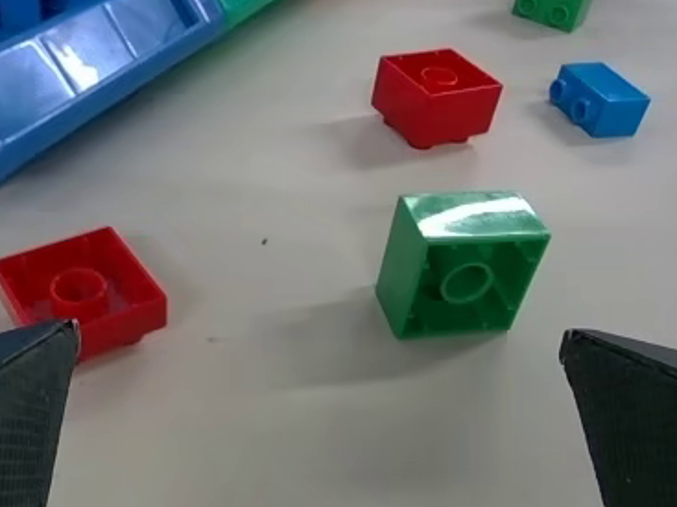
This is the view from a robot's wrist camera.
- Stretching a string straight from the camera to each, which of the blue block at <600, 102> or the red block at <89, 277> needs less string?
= the red block
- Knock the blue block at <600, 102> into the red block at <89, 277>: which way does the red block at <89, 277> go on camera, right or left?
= left
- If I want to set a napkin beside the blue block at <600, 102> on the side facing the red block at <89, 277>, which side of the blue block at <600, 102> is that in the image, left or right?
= left
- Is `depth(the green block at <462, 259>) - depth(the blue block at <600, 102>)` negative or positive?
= negative
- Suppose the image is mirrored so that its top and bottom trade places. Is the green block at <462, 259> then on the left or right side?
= right
